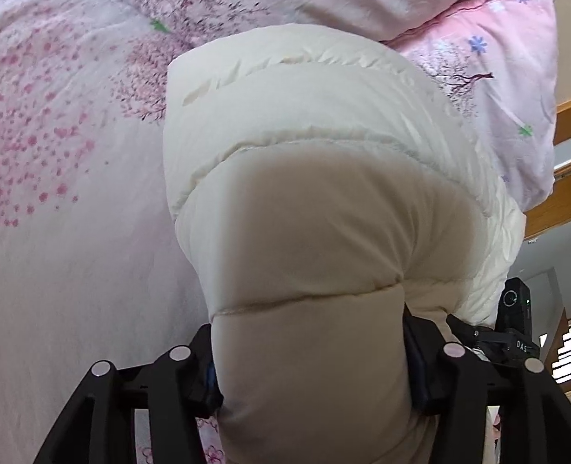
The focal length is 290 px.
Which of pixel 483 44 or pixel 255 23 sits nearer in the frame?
pixel 255 23

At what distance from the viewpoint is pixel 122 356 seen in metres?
0.099

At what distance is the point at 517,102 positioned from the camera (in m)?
0.236

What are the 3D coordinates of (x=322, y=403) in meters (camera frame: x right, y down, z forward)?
(0.009, 0.046, 0.068)

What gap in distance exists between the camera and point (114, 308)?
105 mm

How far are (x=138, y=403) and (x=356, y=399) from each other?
0.064m

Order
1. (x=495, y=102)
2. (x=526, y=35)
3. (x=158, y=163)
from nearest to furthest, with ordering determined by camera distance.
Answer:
(x=158, y=163), (x=526, y=35), (x=495, y=102)

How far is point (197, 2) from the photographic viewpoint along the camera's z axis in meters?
0.156

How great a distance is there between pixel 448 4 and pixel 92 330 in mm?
378

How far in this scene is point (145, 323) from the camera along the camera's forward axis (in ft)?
0.369

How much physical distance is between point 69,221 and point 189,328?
0.076 m

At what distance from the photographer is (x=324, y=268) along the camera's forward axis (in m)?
0.076

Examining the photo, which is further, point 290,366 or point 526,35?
point 526,35

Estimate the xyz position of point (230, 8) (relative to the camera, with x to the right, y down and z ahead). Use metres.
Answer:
(-0.047, -0.167, 0.166)

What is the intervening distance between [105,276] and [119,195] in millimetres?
40

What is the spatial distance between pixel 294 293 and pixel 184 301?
7.9cm

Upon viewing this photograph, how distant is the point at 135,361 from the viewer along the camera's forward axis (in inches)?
4.04

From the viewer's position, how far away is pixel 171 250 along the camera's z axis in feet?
0.446

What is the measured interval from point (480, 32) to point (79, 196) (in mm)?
399

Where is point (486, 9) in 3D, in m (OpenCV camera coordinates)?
(0.222, -0.257, 0.191)

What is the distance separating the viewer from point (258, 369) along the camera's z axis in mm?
71

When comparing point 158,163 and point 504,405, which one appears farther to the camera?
point 158,163

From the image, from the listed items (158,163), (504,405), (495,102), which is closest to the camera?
(504,405)
